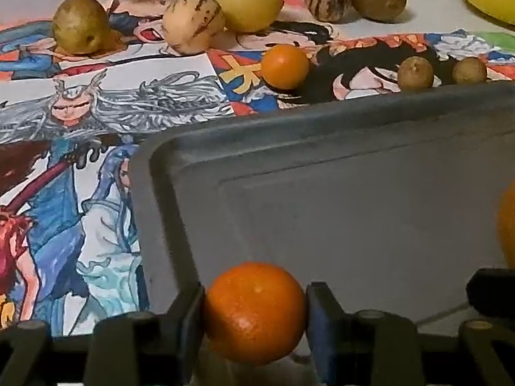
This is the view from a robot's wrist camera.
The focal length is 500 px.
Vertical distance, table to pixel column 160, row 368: 62 mm
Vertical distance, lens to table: 158 mm
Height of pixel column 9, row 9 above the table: 29 mm
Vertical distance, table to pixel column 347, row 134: 0 mm
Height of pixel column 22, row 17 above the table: 17 mm
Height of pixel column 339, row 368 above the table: 59 mm
